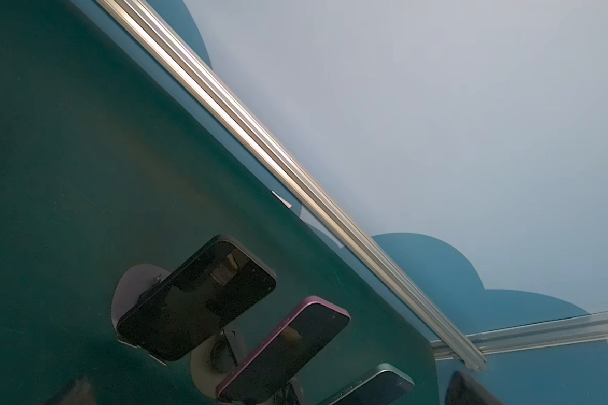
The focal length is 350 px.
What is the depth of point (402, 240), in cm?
64.8
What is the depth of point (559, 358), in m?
0.707
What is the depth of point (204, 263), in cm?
27.7
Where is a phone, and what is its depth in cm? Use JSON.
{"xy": [313, 323], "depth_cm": 33.0}
